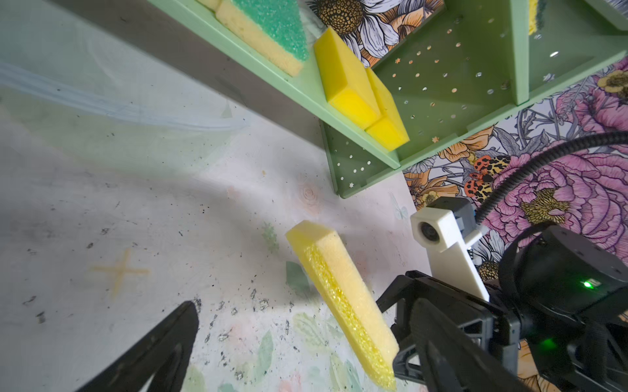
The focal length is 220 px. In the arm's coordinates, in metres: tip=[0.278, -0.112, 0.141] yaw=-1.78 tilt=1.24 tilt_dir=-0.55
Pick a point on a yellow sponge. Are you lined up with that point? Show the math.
Yellow sponge: pixel (350, 95)
Spot straight below the gripper: (185, 338)
Offset right in the image ≈ 0.045 m
Offset up in the image ≈ 0.181 m
Image right, in the arm's axes = (cos(yaw), sin(yaw)) = (cos(-1.78), sin(-1.78)) = (-0.208, -0.978)
Image up, in the arm's axes = (-sin(yaw), cos(yaw)) = (0.978, -0.208)
Move = offset right × image right + offset up × image up = 0.045 × (-0.208, -0.978) + 0.181 × (0.978, -0.208) = (0.168, -0.082) m
Target = tip + move = (0.278, -0.112) + (0.168, -0.082) = (0.446, -0.194) m
Distance to move = √(0.168² + (-0.082)²) = 0.187 m
Lined up (within 0.02 m)? 0.187 ≥ 0.02, so no
